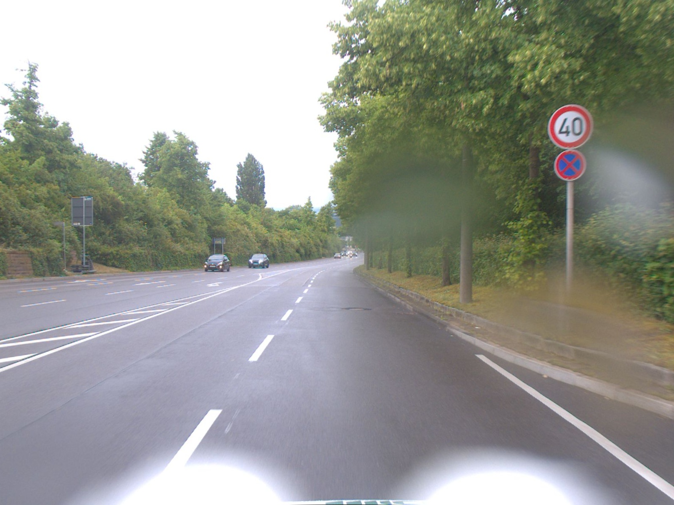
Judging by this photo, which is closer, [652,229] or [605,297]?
[652,229]

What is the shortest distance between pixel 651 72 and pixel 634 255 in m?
3.38

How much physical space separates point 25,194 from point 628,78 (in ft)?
107

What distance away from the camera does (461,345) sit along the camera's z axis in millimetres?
11381

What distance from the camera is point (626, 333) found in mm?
9083

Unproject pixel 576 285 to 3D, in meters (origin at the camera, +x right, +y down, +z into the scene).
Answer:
(4.42, 0.59, 12.53)

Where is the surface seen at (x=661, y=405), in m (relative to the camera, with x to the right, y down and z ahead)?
(3.06, 1.38, 6.39)

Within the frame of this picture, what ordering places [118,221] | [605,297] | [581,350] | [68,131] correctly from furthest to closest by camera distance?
1. [118,221]
2. [68,131]
3. [605,297]
4. [581,350]

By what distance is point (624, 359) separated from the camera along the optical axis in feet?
25.4

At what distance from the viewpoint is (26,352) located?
10.1m

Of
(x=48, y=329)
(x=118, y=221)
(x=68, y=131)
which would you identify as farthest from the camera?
(x=118, y=221)

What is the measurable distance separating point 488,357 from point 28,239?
29605mm

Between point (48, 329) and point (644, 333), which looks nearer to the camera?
point (644, 333)

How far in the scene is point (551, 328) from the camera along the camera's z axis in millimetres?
10115

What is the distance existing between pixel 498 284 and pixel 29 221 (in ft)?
87.1

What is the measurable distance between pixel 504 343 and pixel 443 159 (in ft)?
38.3

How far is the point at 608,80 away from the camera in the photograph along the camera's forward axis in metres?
10.9

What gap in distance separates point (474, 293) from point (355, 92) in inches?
260

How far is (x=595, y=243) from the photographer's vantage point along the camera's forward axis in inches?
441

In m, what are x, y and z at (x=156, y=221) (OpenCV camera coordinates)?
(-14.63, -2.35, 55.20)

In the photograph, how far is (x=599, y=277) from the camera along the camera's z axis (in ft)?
37.4

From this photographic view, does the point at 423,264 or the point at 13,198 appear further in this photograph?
the point at 13,198

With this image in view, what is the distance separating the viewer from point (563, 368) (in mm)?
8202
